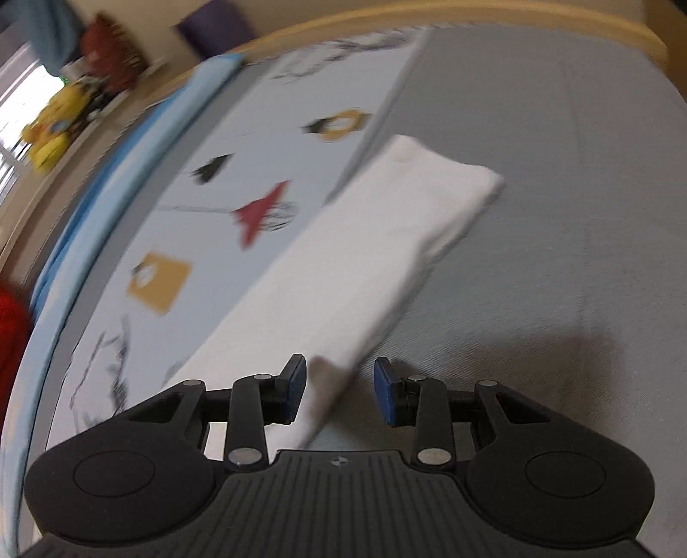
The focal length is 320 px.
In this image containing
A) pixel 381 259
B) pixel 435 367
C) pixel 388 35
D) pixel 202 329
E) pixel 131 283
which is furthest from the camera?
pixel 388 35

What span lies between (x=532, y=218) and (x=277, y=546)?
22.3 centimetres

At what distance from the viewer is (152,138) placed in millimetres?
521

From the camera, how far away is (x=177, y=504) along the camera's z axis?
4.0 centimetres

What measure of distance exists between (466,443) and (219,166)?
41.5cm

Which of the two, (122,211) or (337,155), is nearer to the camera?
(337,155)

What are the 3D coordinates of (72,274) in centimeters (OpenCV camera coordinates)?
(-47.7, -2.7, 42.6)

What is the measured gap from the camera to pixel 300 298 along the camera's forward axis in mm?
226

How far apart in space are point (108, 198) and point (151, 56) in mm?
832

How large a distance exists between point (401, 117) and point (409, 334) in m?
0.231

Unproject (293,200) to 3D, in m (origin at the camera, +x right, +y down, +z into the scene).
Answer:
(-0.043, -0.082, 0.286)

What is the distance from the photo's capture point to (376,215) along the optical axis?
0.772ft

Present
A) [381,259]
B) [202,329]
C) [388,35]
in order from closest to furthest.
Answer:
[381,259] < [202,329] < [388,35]

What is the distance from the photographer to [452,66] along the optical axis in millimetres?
319

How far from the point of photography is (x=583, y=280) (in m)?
0.152

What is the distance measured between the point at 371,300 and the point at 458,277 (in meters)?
0.056

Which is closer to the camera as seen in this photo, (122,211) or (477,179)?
(477,179)

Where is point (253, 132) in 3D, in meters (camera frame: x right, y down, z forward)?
(-0.121, -0.220, 0.401)

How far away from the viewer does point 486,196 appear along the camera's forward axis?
0.208m

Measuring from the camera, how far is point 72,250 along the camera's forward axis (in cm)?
46.3

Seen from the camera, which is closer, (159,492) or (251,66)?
(159,492)

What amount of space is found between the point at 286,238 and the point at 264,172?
0.381ft

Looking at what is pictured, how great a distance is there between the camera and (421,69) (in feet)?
1.103
